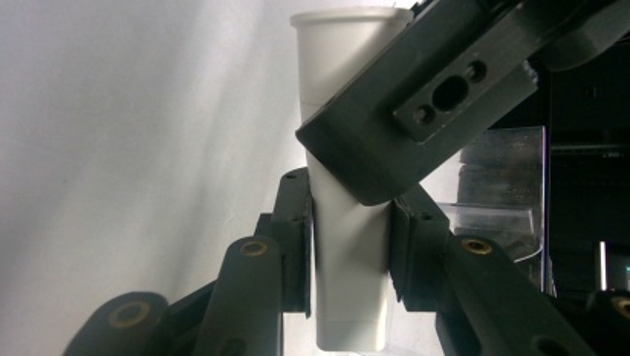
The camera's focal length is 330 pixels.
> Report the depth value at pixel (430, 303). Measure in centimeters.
8.0 cm
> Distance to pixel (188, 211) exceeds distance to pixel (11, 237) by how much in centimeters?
4.0 cm
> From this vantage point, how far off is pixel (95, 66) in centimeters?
9.4 cm
